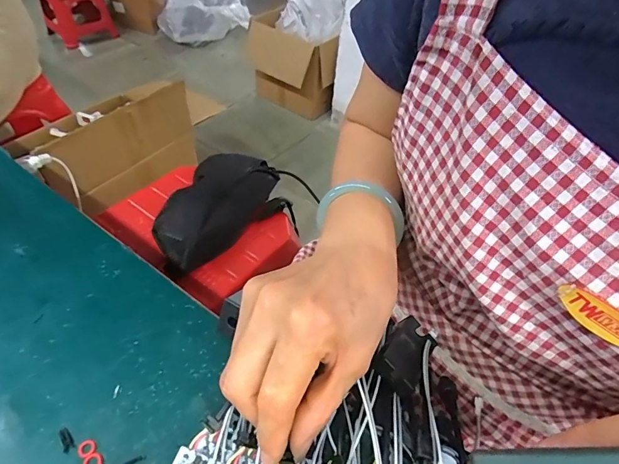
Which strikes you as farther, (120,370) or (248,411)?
(120,370)

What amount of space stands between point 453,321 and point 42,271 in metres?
0.333

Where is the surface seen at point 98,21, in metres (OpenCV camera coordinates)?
(-1.224, -1.224, 2.266)

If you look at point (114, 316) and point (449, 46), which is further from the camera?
point (114, 316)

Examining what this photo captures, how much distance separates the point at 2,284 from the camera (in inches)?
11.94

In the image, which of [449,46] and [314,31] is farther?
[314,31]

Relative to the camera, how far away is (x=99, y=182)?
2.909ft

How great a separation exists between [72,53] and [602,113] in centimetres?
249.1

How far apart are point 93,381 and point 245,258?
376 millimetres

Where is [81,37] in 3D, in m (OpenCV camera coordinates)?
(-1.316, -1.124, 2.249)

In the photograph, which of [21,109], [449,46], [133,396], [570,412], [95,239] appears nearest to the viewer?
[449,46]

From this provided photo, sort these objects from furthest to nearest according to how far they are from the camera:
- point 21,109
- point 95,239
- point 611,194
point 21,109, point 95,239, point 611,194

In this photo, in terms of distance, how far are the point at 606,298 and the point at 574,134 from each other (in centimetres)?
7.9

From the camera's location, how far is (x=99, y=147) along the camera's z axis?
840mm

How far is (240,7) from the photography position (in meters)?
1.982

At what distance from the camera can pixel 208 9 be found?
1926 mm

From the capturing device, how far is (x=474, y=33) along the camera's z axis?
0.656 ft

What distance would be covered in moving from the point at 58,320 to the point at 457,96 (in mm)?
309

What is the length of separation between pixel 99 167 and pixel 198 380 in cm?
76.7

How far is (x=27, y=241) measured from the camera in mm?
333

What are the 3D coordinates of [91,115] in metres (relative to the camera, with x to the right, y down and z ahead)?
(-0.608, -0.326, 1.087)

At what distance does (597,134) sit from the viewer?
0.602 ft

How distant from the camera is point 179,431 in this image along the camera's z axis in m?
0.243
